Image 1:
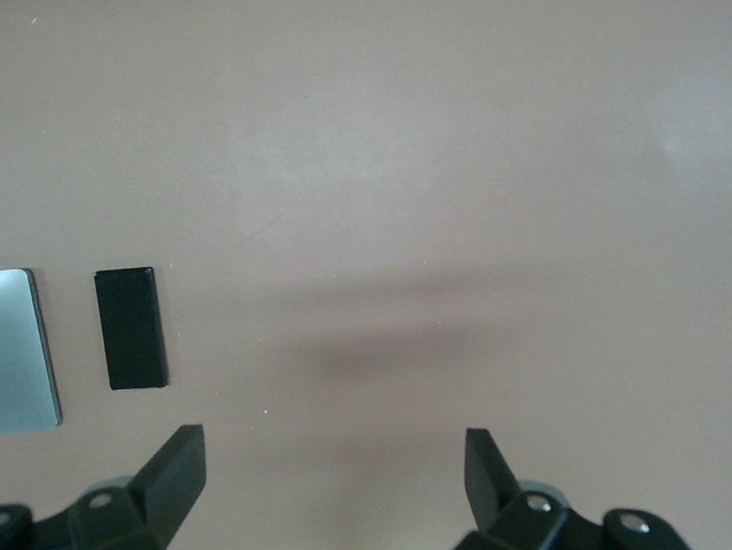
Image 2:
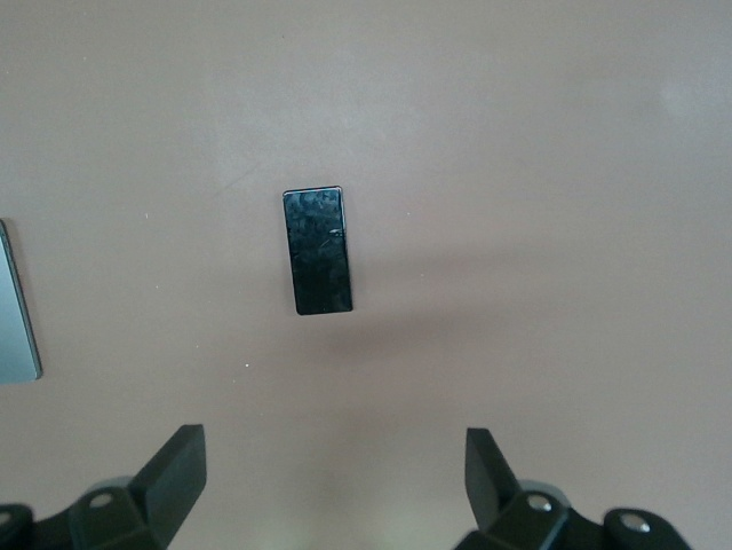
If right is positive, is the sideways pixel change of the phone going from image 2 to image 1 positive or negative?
negative
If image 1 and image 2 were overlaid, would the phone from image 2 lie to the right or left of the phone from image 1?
right
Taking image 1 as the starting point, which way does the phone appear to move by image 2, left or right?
right
